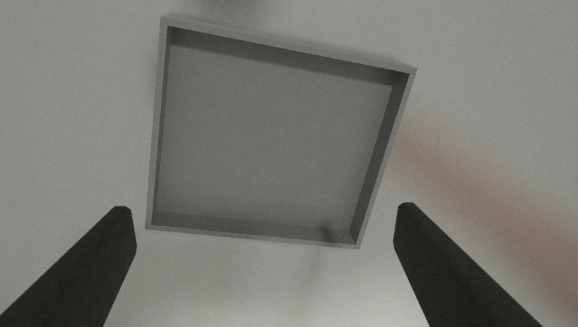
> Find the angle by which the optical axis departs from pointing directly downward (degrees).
25
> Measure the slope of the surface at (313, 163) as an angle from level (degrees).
0
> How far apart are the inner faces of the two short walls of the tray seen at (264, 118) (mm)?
92
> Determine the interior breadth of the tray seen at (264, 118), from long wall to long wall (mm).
81
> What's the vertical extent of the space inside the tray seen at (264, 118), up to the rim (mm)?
12
